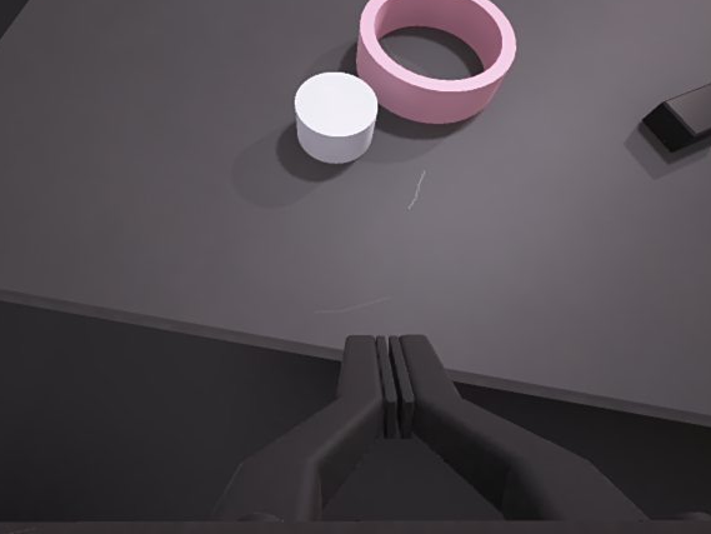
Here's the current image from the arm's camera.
Please tell me the depth of the block at column 691, row 116 as seen from the camera. In centimetres, please.
Answer: 21.4 centimetres
What's nearer the camera in this picture, the cap at column 335, row 116 or the spot at column 238, row 66?
Answer: The cap at column 335, row 116
The spot at column 218, row 258 is it farther from camera than the spot at column 646, row 4? (yes/no)
Answer: No
quick q: the spot at column 100, row 368 farther from cam than the spot at column 66, row 263? (yes/no)
Answer: Yes
Looking at this photo, what's the depth of the spot at column 707, row 488, in centimetres?
Answer: 96.1 centimetres
In this picture, how far from the camera is the spot at column 560, row 404, in centimetres?
Answer: 99.8 centimetres
The block at column 691, row 116 and the spot at column 100, row 368: distance, in centimetres?
Answer: 116.1 centimetres
